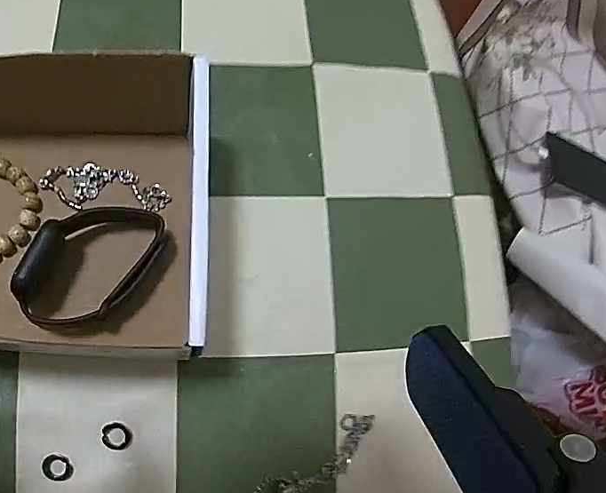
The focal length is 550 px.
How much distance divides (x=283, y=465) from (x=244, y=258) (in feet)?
0.333

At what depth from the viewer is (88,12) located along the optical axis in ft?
0.918

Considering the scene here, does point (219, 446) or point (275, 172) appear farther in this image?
point (275, 172)

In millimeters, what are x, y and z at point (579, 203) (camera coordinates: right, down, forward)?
(339, -39, 604)

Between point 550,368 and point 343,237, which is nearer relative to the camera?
point 343,237

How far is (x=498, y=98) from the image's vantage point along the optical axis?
634 mm

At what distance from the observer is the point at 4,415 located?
218mm

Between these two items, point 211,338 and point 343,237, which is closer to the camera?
point 211,338

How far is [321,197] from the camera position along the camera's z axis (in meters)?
0.279

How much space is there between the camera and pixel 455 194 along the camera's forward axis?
11.68 inches

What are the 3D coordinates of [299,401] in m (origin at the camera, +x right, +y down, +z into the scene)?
(0.001, 0.073, 0.251)

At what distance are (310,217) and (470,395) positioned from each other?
0.190 m

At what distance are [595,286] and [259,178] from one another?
0.443m

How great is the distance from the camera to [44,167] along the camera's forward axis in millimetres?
251

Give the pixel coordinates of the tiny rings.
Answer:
(114, 436)

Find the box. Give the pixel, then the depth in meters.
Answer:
[201,192], 0.194 meters

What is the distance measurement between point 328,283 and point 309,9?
0.165m

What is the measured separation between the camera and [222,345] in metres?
0.250

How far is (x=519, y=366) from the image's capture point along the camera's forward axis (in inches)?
26.33
